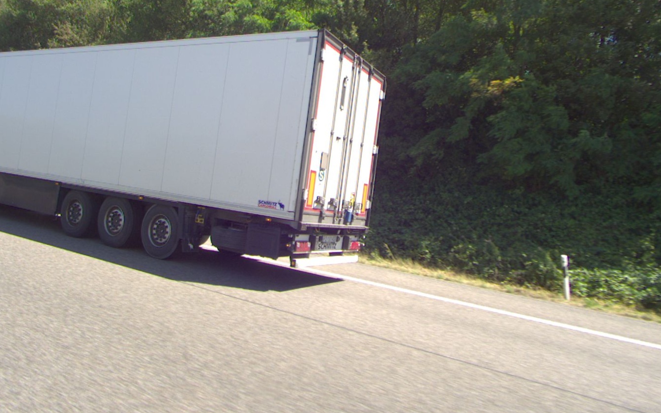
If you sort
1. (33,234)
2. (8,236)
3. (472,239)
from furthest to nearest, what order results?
(472,239)
(33,234)
(8,236)

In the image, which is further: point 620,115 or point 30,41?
point 30,41

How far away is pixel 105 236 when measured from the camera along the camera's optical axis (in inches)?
375

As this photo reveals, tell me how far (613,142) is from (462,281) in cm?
780

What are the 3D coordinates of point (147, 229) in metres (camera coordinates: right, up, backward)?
(-3.51, -0.42, -9.13)

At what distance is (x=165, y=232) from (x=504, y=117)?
11071 mm

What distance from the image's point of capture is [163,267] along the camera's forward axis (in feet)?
27.0

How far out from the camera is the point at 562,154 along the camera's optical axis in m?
15.5

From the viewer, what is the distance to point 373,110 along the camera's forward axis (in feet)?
24.8

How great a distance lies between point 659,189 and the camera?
1447 cm

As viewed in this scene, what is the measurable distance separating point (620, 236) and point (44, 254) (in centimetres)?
1449

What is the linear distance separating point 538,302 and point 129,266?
8.19 metres

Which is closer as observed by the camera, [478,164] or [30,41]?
[478,164]

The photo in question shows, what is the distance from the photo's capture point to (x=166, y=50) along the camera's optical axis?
892cm

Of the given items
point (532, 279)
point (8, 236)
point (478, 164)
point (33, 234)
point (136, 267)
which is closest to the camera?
point (136, 267)

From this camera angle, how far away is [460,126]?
15.6 metres

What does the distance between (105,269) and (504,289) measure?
9.35 meters

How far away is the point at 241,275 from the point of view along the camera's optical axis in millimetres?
8517

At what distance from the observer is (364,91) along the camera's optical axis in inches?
269

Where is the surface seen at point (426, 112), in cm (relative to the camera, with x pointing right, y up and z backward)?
(382, 363, -1958)

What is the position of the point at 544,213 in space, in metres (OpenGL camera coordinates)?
(6.55, -0.21, -15.29)

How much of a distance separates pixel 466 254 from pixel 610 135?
6523 mm

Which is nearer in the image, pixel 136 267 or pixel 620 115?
pixel 136 267
